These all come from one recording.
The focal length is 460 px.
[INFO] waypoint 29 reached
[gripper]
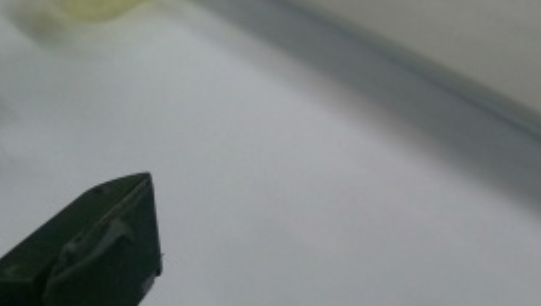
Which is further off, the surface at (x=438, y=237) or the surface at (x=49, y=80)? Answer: The more distant is the surface at (x=49, y=80).
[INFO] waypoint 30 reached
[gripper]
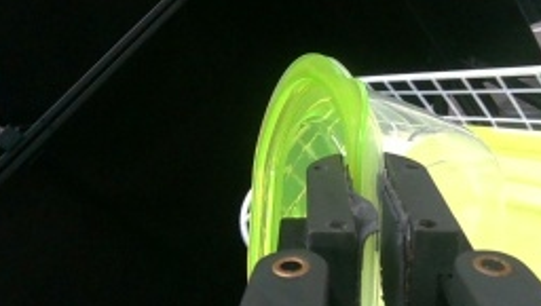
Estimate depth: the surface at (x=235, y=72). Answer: About 124.7 centimeters.
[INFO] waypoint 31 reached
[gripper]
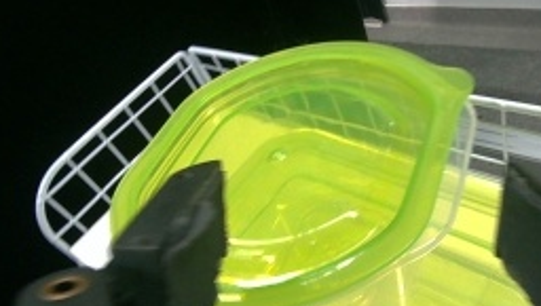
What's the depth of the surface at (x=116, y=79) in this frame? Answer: 122.4 centimeters.
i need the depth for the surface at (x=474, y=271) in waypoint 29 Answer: Looks like 19.1 centimeters.
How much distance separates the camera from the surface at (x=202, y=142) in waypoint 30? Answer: Estimated at 124.0 centimeters.
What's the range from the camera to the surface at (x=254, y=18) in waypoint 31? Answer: Estimated at 145.9 centimeters.
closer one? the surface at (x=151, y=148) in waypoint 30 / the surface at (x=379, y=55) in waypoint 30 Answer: Looks like the surface at (x=151, y=148) in waypoint 30.
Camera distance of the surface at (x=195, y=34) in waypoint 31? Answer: It's 133.3 centimeters away.
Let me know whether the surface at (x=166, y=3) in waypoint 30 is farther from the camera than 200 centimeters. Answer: no
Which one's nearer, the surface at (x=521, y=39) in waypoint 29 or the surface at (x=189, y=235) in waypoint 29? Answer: the surface at (x=189, y=235) in waypoint 29
